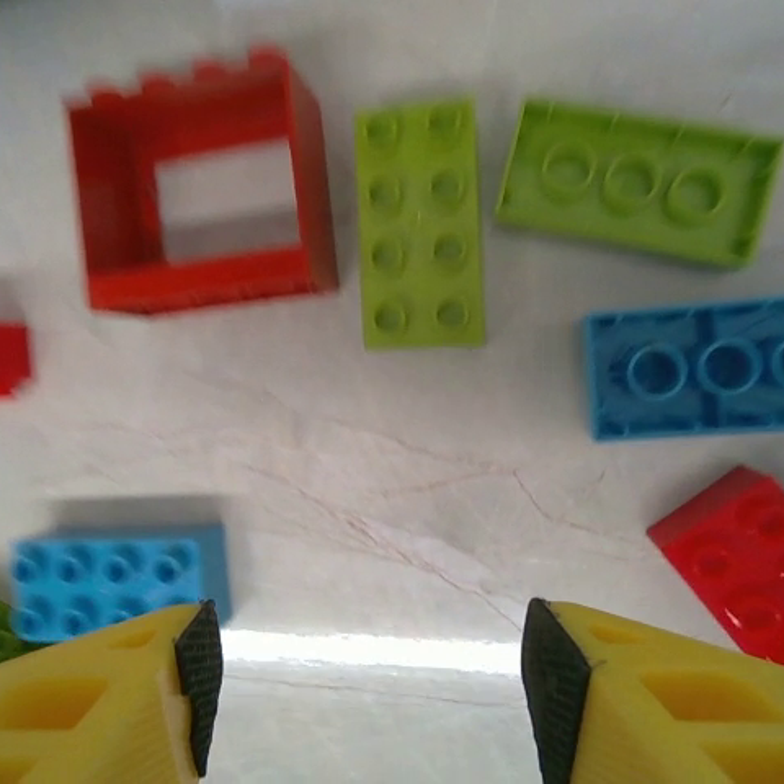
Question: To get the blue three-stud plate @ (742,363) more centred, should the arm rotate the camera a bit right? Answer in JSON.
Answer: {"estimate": "yes"}

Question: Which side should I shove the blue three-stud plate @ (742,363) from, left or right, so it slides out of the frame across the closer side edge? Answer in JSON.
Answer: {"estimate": "left"}

